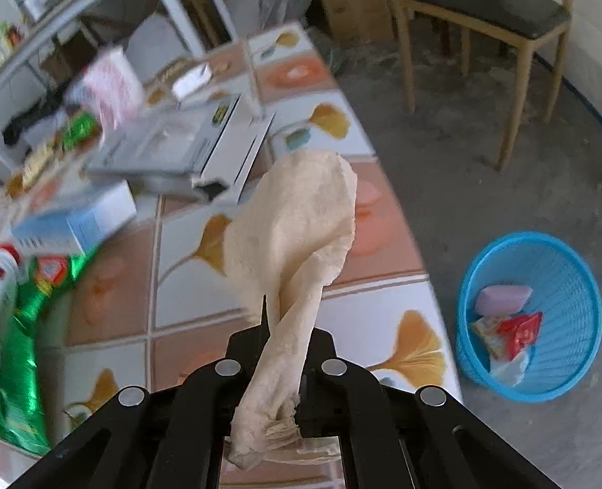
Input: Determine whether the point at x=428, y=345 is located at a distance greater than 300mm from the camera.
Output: No.
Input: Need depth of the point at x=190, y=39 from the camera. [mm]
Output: Approximately 706mm.
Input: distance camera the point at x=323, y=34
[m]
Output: Approximately 1.015m.
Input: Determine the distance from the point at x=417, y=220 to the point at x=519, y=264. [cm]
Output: Approximately 30.1cm.
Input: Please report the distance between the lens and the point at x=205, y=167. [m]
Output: Approximately 0.210m.
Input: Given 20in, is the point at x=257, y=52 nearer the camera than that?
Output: Yes.
